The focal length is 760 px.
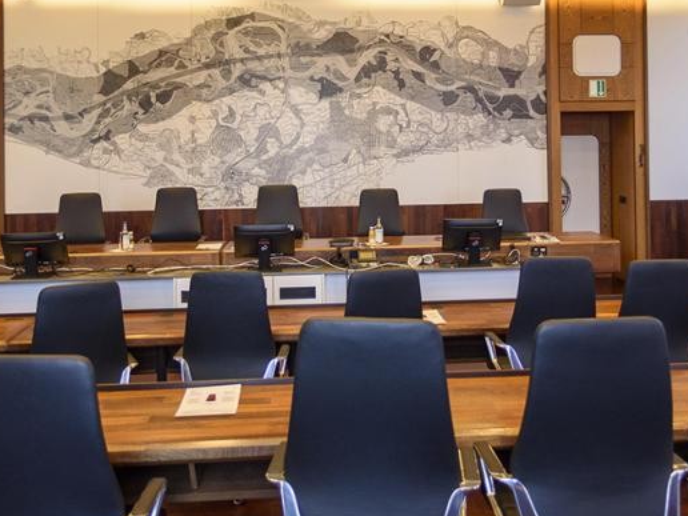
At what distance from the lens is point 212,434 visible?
2.30m

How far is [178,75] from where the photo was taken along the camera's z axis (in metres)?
7.84

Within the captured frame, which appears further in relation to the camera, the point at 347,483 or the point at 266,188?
the point at 266,188

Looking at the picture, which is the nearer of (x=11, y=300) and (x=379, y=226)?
(x=11, y=300)

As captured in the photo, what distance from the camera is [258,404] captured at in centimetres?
257

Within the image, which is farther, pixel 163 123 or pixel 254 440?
pixel 163 123

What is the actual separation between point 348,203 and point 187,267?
3238mm

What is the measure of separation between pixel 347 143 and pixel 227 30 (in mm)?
1745

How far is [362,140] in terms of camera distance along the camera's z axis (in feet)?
26.4

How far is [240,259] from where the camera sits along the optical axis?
5283mm

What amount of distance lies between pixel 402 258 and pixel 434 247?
472 millimetres

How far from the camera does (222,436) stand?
7.45ft

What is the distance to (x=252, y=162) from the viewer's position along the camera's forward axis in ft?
26.3

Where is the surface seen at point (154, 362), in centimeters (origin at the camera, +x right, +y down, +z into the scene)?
(-102, 53, 425)

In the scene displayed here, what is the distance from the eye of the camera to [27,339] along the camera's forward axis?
368cm

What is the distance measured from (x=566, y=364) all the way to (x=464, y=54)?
6.47m

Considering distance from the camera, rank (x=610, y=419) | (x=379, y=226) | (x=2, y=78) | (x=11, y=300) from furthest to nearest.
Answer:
(x=2, y=78), (x=379, y=226), (x=11, y=300), (x=610, y=419)

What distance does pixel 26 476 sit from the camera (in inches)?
76.9

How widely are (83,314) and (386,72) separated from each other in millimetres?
5447

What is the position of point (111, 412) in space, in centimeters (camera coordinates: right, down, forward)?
(-74, 47, 254)

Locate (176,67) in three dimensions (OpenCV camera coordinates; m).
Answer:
(-1.75, -2.03, 7.82)

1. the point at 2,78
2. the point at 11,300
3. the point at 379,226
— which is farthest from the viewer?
the point at 2,78

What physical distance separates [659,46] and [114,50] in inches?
230
